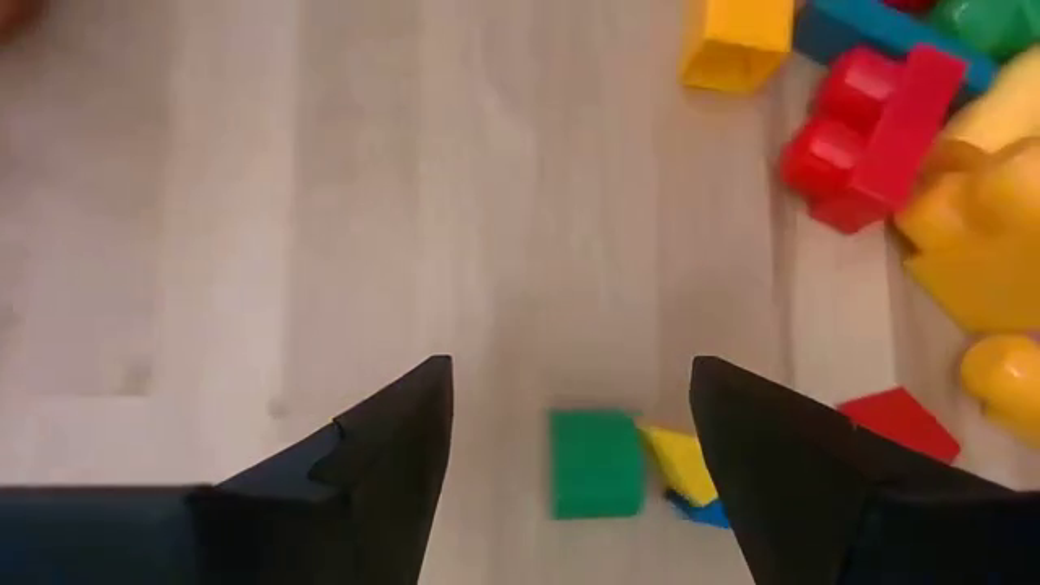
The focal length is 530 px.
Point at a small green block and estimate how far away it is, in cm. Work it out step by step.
Position in the image: (593, 436)
Edges: (595, 411), (599, 515)
Size in pixels = sqrt((599 - 595)^2 + (515 - 411)^2) = 104 px
Physical size ≈ 3.5 cm
Distance from the camera = focal length * physical size / size in pixels = 530 * 3.5 / 104 = 17.8 cm
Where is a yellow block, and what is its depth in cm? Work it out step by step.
Position in the image: (676, 447)
Edges: (667, 431), (704, 505)
Size in pixels = sqrt((704 - 667)^2 + (505 - 431)^2) = 83 px
Physical size ≈ 2.7 cm
Distance from the camera = focal length * physical size / size in pixels = 530 * 2.7 / 83 = 17.2 cm
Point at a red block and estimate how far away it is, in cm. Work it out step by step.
Position in the image: (886, 413)
Edges: (864, 398), (956, 442)
Size in pixels = sqrt((956 - 864)^2 + (442 - 398)^2) = 102 px
Physical size ≈ 3.8 cm
Distance from the camera = focal length * physical size / size in pixels = 530 * 3.8 / 102 = 19.7 cm
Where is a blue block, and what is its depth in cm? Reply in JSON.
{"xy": [839, 25], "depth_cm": 19.8}
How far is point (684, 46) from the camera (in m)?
0.210
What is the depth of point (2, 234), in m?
0.186
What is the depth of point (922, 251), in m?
0.200
